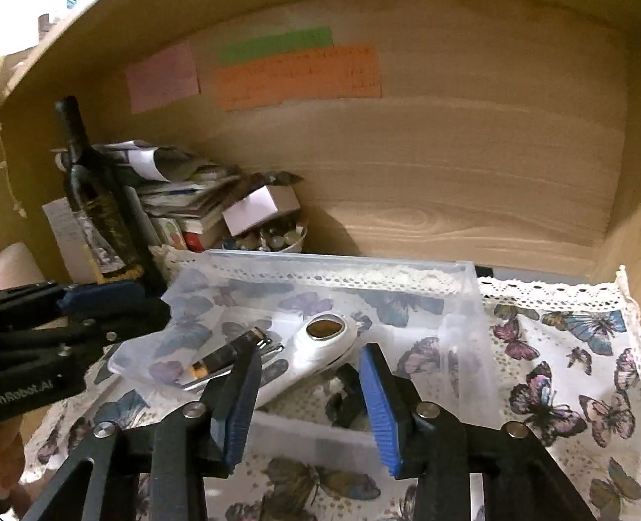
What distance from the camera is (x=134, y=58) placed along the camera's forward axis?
0.33m

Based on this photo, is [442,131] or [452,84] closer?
[452,84]

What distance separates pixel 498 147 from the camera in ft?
0.94

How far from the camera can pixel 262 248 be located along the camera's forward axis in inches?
13.72

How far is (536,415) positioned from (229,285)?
0.35 metres

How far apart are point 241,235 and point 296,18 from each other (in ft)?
0.91

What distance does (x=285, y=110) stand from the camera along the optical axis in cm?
34.3

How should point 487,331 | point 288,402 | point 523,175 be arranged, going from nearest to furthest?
point 487,331 → point 288,402 → point 523,175

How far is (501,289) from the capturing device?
11.78 inches

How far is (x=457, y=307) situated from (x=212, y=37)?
1.447ft

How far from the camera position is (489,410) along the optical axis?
0.13 meters

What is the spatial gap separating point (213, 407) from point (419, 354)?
8.54 inches

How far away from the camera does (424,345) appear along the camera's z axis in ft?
0.86

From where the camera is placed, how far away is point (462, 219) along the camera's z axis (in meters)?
0.35

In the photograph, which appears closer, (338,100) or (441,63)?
(441,63)

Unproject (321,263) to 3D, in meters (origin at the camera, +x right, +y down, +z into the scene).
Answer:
(0.001, 0.003, 0.275)

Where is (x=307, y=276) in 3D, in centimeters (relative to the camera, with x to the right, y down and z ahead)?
(-1.5, 1.8, 35.7)

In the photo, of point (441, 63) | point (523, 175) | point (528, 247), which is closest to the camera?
point (441, 63)

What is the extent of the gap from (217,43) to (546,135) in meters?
0.41

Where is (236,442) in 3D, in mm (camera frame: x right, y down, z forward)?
(-21, 47, 66)

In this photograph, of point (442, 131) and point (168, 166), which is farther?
point (168, 166)

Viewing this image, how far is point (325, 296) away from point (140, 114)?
0.41 metres

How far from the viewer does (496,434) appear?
64 mm
